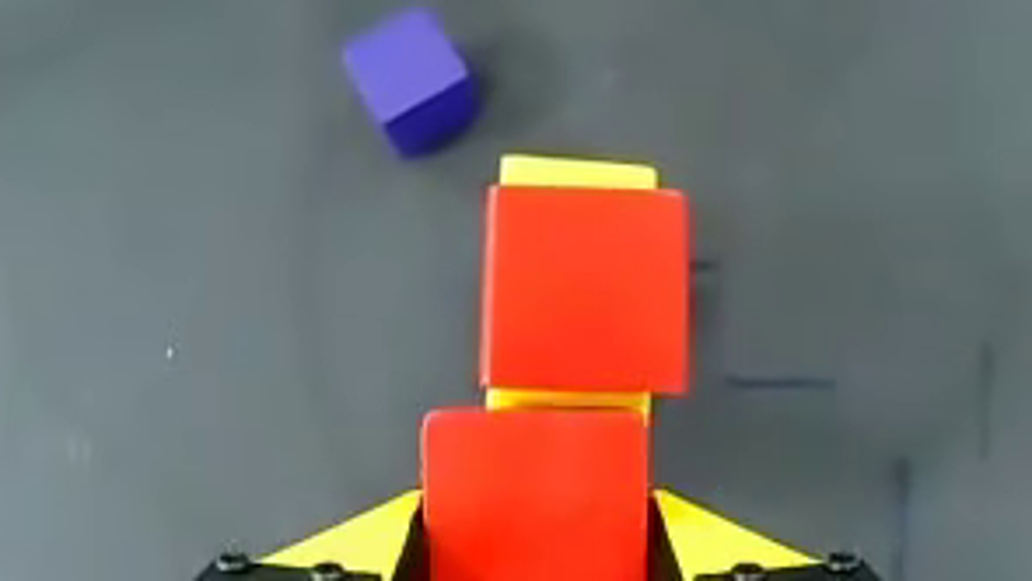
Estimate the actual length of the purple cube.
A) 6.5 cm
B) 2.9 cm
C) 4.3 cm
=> C)
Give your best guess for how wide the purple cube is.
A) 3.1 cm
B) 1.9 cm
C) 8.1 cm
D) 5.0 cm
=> A)
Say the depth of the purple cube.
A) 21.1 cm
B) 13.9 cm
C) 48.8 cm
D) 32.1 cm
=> A)
